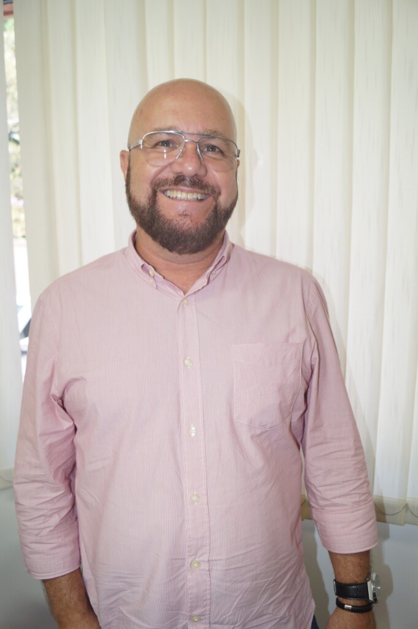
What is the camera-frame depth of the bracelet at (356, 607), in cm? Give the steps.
Opposite edges: (335, 603), (372, 609)
True span parallel to the image plane: about 5.9 cm
Span in pixels = sqrt((372 - 335)^2 + (609 - 603)^2) = 37 px
Focal length: about 470 px
Depth = focal length * true span / span in pixels = 470 * 5.9 / 37 = 74.9 cm
